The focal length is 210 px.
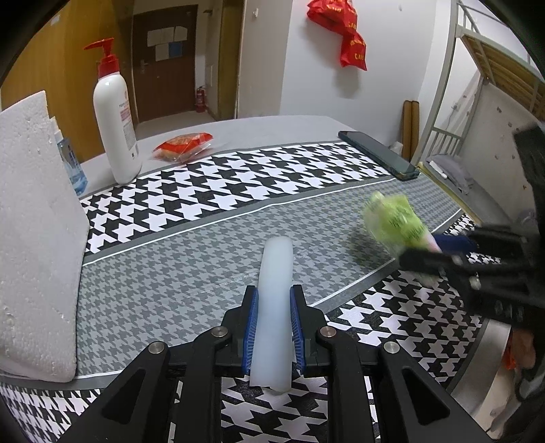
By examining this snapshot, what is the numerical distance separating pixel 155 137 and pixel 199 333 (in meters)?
0.372

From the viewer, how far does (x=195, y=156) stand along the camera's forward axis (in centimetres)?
26.7

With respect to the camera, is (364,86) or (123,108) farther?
(364,86)

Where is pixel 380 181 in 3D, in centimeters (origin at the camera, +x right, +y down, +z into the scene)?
(15.6, -8.1, 27.1)

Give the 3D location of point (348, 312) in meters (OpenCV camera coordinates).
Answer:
(0.053, 0.054, 0.138)

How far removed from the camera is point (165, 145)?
252mm

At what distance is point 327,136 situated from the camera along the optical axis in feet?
1.196

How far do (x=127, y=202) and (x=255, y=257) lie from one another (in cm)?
16.6

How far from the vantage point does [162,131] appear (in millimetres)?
2277

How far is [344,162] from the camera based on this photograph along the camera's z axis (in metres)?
0.295

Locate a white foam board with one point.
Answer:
(30, 222)

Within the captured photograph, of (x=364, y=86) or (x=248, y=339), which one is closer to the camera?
(x=248, y=339)

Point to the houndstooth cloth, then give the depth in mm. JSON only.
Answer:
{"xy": [204, 190], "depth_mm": 216}

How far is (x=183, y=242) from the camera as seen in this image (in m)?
0.167

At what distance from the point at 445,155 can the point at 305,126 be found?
4.815ft

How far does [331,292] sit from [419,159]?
1364 millimetres

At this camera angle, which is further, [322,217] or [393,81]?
[393,81]

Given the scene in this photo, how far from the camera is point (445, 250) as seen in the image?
0.130 m

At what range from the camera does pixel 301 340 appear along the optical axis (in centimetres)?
7.2
